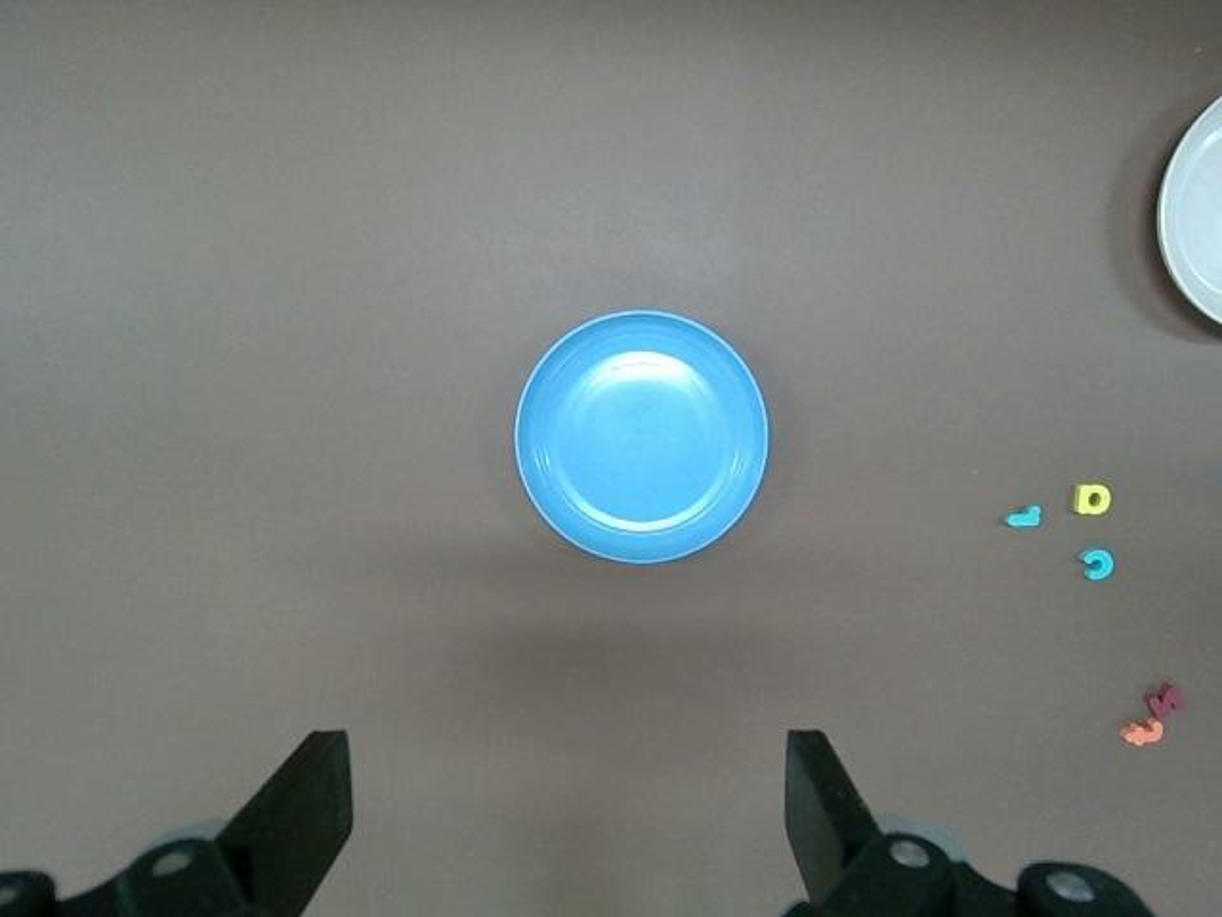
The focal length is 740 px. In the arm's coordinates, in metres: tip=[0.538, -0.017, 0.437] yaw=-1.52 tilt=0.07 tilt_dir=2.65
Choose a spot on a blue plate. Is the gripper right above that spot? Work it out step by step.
Blue plate: pixel (642, 419)
Where the gripper would land: (623, 465)
Error right in the image ≈ 0.016 m
Error up in the image ≈ 0.037 m
Image right, in the arm's axes = (cos(yaw), sin(yaw)) = (cos(-1.52), sin(-1.52)) = (0.051, -0.999)
Image up, in the arm's axes = (-sin(yaw), cos(yaw)) = (0.999, 0.051)
Move = error right · image right + error up · image up = 0.016 · (0.051, -0.999) + 0.037 · (0.999, 0.051) = (0.038, -0.014) m
Target = tip + move = (0.538, -0.017) + (0.038, -0.014) = (0.576, -0.031) m
Distance to move = √(0.038² + (-0.014)²) = 0.040 m
Lined up (within 0.02 m)? 0.040 ≥ 0.02, so no
